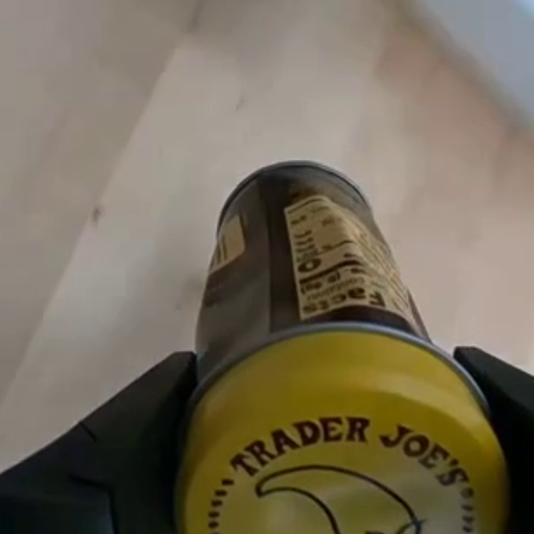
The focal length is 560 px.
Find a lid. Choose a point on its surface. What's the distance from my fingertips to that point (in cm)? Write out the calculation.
Where the fingertips would meet: pixel (321, 373), depth ≈ 10.9 cm
Lid: pixel (341, 490), depth ≈ 7.3 cm
Forward = object depth − fingertip depth = 7.3 − 10.9 = -3.6 cm
Right of the fingertips ≈ -0.1 cm
Down from the fingertips ≈ 0.9 cm
Straight-line distance = √(forward² + right² + down²) = √((-3.6)² + (-0.1)² + 0.9²) = 3.7 cm
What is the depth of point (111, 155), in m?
0.236
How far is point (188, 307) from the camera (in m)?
0.241
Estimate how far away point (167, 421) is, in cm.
8.0
